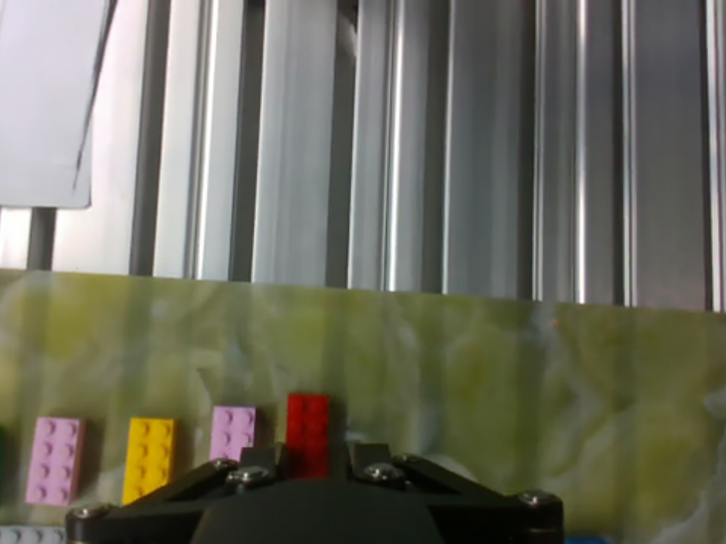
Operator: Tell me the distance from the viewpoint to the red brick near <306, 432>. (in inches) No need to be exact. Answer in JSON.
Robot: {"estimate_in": 10}
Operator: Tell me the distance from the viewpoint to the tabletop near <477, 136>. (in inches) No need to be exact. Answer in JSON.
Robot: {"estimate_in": 12}
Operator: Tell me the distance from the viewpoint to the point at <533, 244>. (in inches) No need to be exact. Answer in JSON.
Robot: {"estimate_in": 11}
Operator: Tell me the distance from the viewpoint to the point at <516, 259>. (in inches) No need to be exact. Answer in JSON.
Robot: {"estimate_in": 11}
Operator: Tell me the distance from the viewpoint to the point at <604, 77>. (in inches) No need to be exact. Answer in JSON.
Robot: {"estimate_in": 12}
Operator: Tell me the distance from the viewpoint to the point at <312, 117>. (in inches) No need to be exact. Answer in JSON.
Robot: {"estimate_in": 11}
